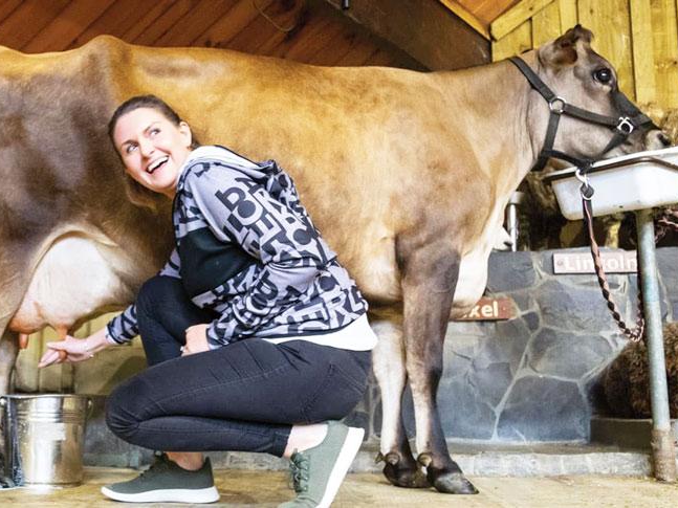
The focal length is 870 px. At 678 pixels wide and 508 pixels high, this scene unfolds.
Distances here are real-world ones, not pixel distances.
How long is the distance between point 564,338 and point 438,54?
2043 millimetres

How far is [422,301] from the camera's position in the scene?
2.98 meters

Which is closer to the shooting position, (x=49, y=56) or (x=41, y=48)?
(x=49, y=56)

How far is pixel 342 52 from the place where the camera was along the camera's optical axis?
5887 mm

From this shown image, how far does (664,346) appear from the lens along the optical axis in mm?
3688

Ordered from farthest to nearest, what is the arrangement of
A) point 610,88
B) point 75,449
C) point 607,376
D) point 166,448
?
1. point 607,376
2. point 610,88
3. point 75,449
4. point 166,448

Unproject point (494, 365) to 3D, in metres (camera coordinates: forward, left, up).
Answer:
(4.38, -0.77, -0.55)

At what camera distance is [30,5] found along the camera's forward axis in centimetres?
466

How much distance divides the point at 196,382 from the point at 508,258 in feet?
9.69

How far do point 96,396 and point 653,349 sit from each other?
2311 millimetres

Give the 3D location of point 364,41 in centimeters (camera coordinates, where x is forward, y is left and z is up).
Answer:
(584, -17, 142)

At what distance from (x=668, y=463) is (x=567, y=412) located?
4.00 ft

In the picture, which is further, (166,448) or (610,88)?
(610,88)

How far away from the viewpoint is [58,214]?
2.74 metres

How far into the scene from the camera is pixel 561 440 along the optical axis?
14.0ft

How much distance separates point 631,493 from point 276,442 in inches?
55.8

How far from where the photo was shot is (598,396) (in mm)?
4357

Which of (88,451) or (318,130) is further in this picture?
(88,451)

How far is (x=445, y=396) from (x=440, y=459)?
57.9 inches

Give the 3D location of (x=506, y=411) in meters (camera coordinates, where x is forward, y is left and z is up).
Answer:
(4.32, -0.83, -0.77)

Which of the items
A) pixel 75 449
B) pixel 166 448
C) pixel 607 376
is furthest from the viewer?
pixel 607 376

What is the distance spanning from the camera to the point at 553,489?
9.53ft

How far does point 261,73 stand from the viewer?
305 cm
